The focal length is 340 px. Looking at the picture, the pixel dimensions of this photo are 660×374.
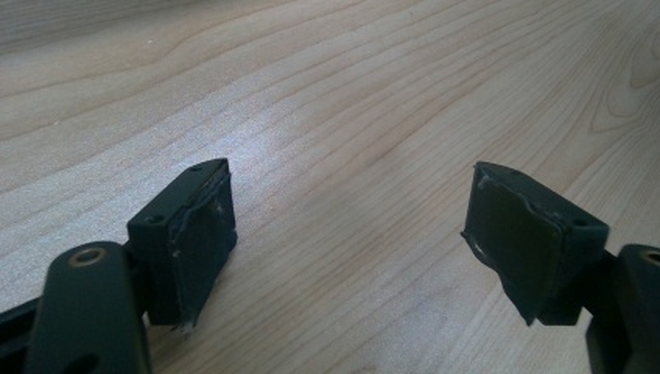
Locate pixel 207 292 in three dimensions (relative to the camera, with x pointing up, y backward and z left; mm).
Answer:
(-24, -77, 28)

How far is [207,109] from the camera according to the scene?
0.372 ft

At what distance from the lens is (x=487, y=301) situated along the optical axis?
0.127m

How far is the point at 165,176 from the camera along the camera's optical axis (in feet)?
0.333

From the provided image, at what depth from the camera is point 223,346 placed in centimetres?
9.2

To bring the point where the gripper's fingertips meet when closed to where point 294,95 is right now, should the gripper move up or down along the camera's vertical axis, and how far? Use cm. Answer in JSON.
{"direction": "up", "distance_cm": 3.0}

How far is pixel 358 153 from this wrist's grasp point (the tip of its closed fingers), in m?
0.024

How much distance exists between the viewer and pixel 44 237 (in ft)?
0.284

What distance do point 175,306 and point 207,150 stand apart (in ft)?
0.185

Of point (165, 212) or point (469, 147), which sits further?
point (469, 147)

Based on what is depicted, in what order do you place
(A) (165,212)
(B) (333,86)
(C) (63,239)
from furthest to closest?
(B) (333,86), (C) (63,239), (A) (165,212)

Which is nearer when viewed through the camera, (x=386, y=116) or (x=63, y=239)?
(x=63, y=239)

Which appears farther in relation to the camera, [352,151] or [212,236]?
[352,151]

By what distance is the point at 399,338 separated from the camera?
0.111 metres

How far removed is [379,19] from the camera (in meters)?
0.158

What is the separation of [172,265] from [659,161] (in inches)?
10.61

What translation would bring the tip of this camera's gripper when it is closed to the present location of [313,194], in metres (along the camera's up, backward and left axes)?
(-0.007, -0.009, 0.010)

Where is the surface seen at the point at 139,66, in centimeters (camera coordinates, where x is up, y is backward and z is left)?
(4.0, -11.0, 6.3)

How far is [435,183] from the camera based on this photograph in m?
0.137

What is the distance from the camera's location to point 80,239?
0.292ft

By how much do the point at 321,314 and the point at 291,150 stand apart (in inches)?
2.18

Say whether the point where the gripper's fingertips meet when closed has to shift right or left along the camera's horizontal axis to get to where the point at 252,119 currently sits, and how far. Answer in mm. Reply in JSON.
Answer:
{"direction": "left", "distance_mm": 32}

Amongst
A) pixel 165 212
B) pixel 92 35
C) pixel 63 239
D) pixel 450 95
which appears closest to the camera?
pixel 165 212

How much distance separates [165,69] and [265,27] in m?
0.043

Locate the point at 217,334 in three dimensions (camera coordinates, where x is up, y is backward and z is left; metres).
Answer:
(-0.041, -0.093, 0.031)

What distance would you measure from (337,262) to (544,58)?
7.07 inches

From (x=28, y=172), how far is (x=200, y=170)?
0.049 metres
